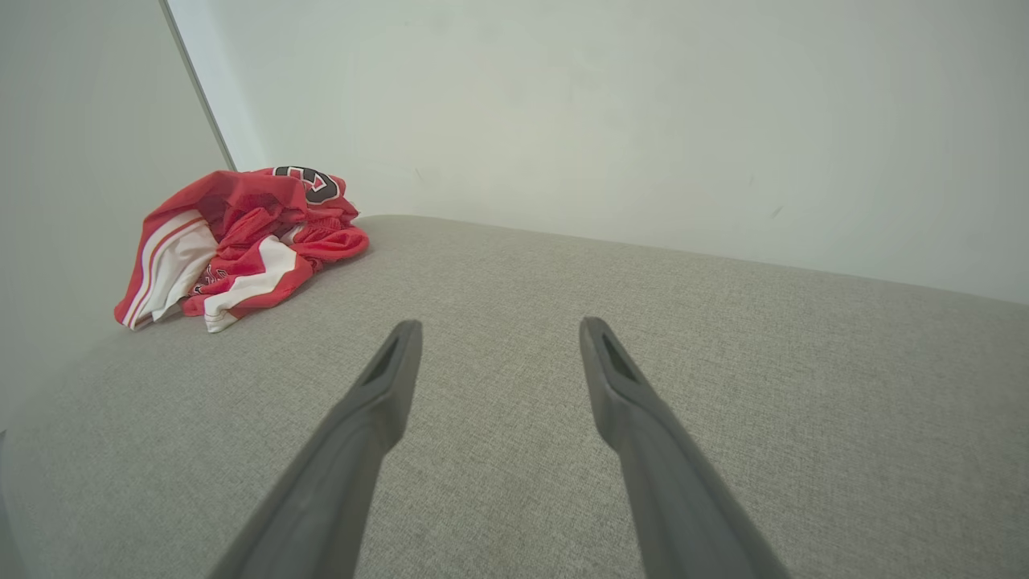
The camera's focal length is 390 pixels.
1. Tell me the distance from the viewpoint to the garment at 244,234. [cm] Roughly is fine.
39 centimetres.
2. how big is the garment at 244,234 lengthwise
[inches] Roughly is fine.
10 inches.
